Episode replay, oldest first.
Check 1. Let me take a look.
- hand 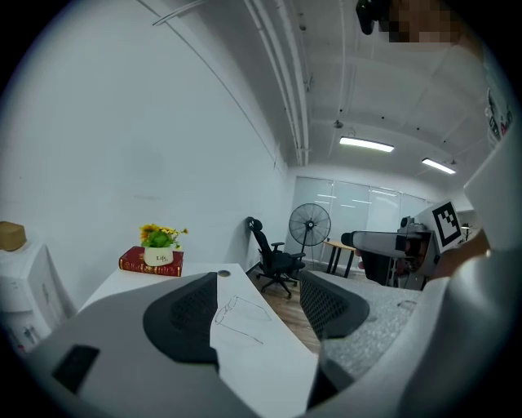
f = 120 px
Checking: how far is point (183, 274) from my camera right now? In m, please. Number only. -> 0.48
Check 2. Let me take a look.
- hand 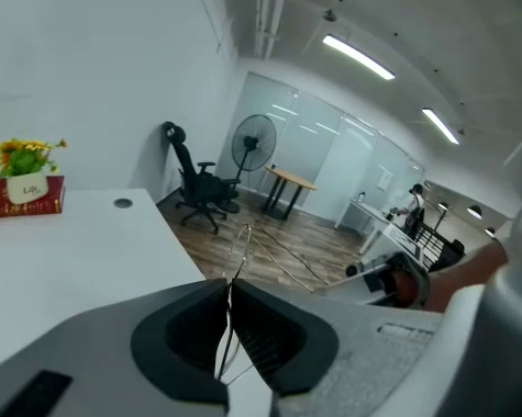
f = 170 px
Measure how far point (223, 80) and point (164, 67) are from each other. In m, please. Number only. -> 1.88
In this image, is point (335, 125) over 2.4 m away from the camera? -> yep
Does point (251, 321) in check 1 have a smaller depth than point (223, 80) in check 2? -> yep
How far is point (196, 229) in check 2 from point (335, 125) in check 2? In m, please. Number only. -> 3.57
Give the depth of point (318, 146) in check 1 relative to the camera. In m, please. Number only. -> 3.61
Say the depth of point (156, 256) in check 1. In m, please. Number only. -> 0.40
